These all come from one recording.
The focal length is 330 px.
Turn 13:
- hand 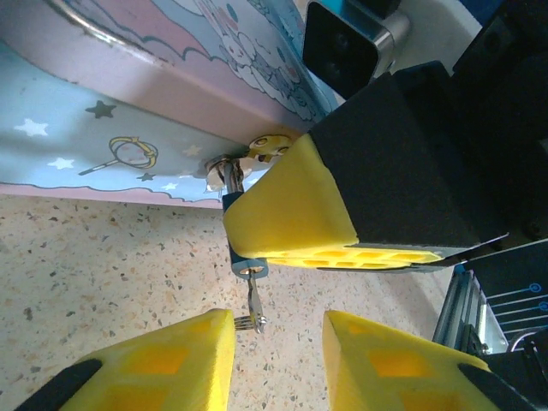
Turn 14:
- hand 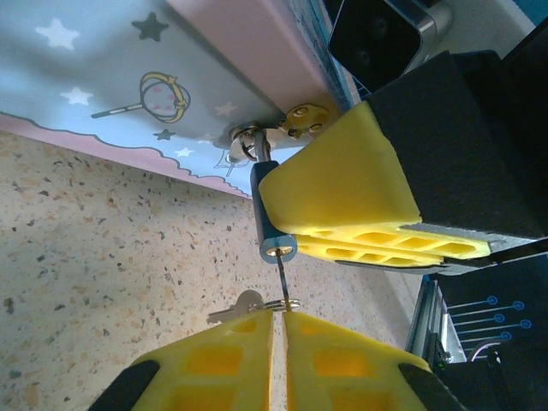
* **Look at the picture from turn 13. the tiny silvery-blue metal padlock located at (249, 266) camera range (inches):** 4.3
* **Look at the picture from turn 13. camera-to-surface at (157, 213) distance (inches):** 6.5
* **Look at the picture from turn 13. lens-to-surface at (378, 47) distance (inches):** 5.3
